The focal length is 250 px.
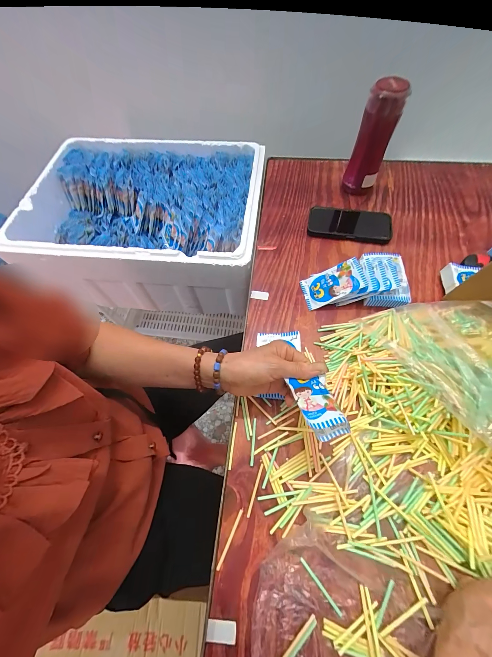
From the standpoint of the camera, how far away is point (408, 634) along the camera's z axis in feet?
0.850

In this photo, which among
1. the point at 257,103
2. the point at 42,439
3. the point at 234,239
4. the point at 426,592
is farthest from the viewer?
the point at 234,239

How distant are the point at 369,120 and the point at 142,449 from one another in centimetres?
68.8

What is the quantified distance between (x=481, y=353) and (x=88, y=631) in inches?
35.54

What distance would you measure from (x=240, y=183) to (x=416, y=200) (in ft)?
1.331

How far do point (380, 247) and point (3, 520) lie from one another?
0.626 meters

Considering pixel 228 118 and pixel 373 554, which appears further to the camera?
pixel 228 118

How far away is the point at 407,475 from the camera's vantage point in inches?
12.86

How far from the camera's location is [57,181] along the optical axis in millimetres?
666

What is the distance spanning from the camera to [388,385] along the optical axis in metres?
0.364

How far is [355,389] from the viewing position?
367 mm

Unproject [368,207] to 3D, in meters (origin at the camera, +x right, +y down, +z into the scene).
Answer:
(0.275, -0.273, 0.564)

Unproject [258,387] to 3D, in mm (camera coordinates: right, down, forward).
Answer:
(16, 76, 322)

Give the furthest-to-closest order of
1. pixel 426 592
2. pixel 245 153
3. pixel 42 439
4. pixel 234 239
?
pixel 245 153 → pixel 234 239 → pixel 426 592 → pixel 42 439

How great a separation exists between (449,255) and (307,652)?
632 mm

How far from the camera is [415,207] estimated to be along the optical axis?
1.825 feet

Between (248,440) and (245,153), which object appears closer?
(248,440)

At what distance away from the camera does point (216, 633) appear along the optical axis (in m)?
0.270

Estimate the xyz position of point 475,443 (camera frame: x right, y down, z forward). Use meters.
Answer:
(0.283, 0.142, 0.309)

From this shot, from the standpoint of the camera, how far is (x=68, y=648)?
20.41 inches

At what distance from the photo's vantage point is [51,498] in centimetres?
20.0

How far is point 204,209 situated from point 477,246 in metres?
0.600

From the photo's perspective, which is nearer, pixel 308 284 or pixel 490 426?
pixel 490 426
